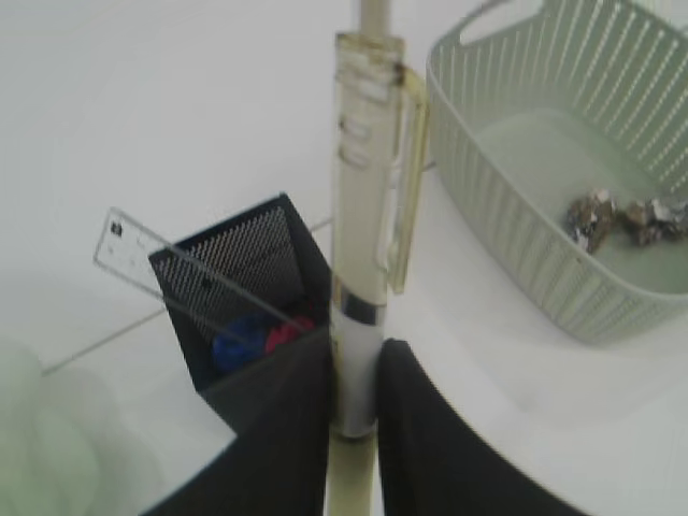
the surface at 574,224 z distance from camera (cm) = 34.9
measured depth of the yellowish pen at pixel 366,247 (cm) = 9.8
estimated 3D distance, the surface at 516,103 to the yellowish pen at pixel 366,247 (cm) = 35.1
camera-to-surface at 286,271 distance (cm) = 30.1
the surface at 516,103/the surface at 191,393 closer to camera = surface at 191,393
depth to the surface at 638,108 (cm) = 36.6
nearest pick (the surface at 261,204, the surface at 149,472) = surface at 261,204
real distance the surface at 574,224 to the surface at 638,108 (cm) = 9.6
